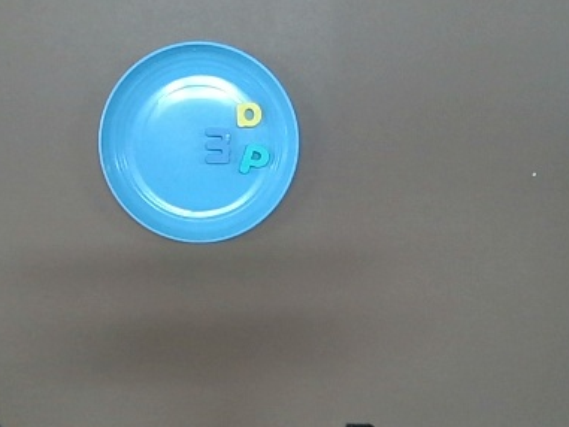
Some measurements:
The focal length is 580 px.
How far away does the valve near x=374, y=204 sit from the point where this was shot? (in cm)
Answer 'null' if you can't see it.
null
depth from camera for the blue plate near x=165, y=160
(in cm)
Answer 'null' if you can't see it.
around 57.7cm
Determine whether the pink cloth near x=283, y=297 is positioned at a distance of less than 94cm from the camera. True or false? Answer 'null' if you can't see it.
null
